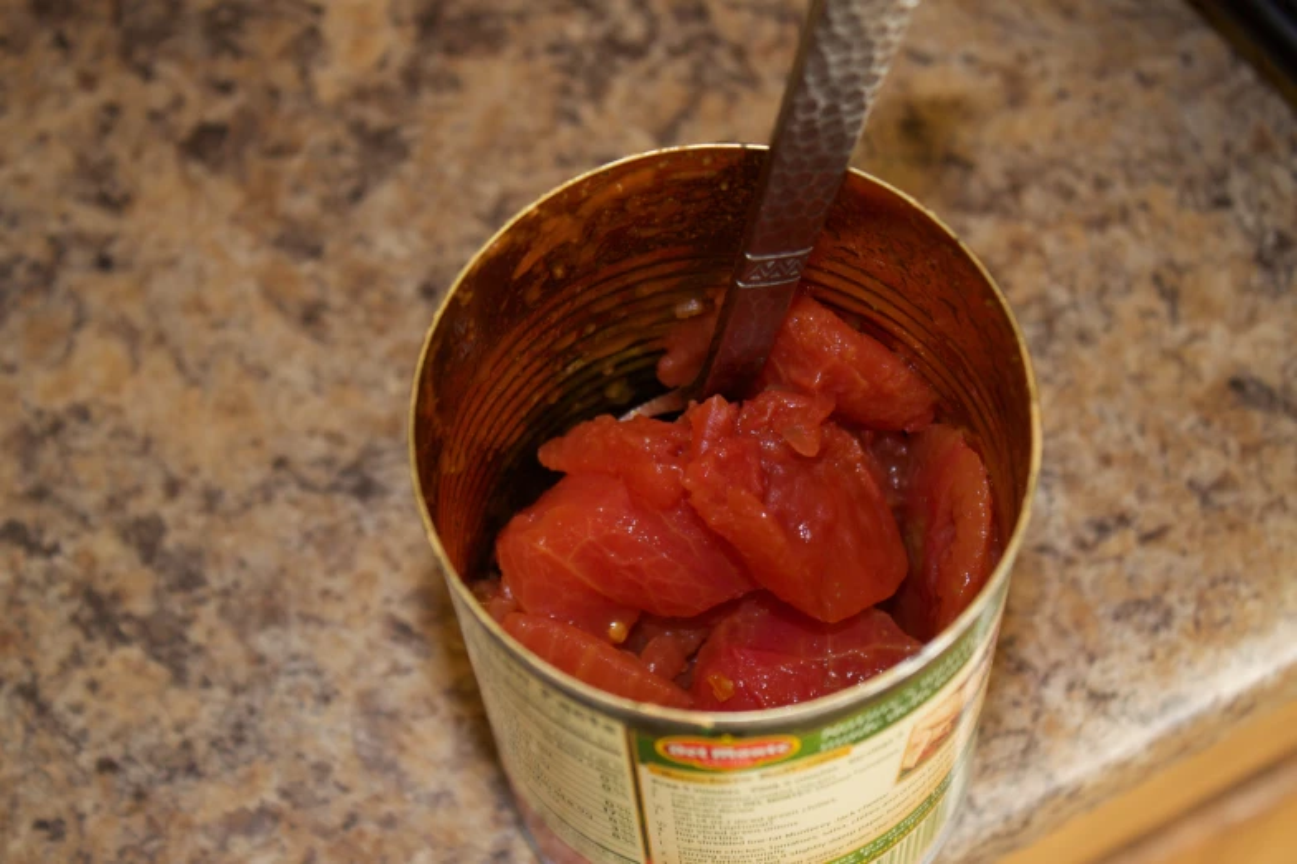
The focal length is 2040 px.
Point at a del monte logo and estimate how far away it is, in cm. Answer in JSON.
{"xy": [727, 750], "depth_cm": 23.2}
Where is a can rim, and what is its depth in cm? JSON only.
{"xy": [755, 715], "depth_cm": 22.5}
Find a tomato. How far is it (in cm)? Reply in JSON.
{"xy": [616, 553], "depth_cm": 27.4}
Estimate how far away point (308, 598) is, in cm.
33.0
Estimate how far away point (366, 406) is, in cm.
35.1
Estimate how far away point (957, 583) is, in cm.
26.5
